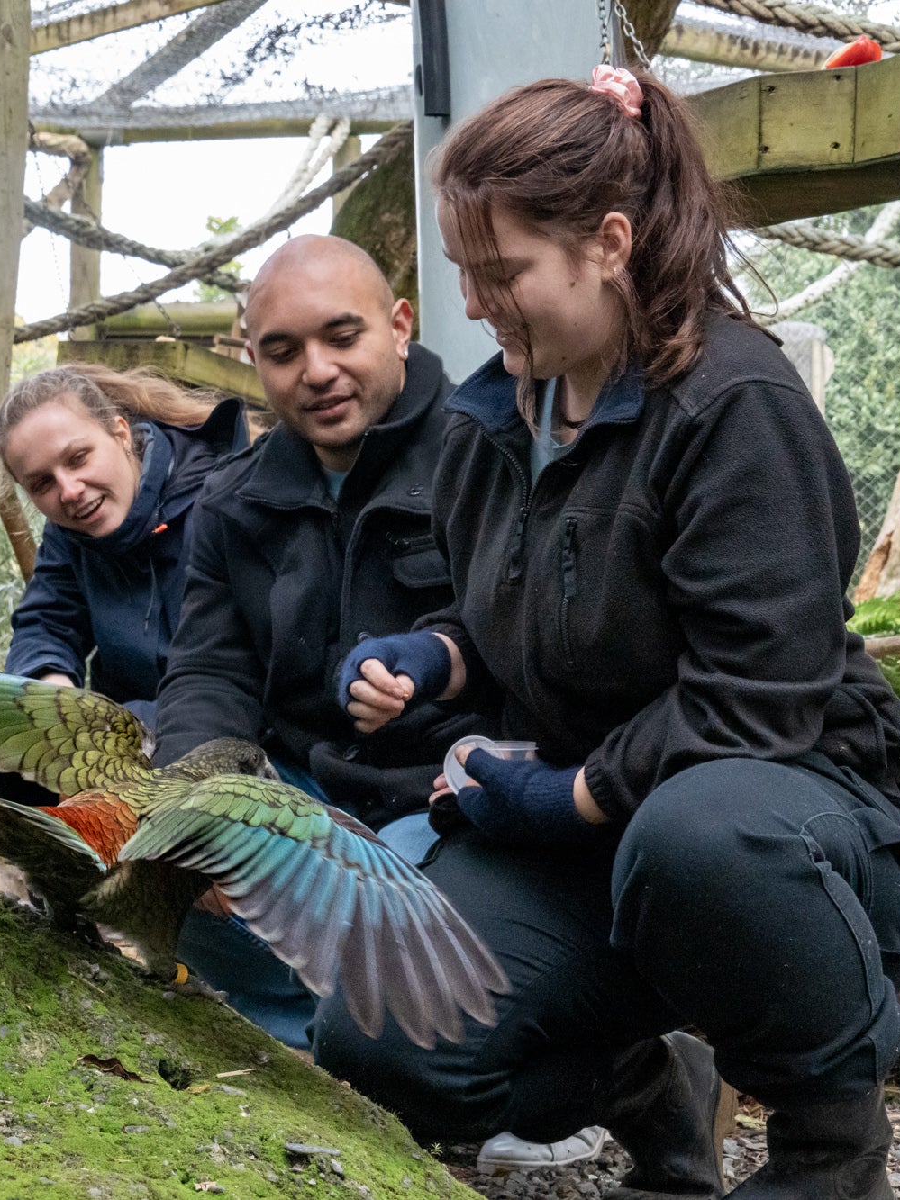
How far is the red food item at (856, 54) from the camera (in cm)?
283.6
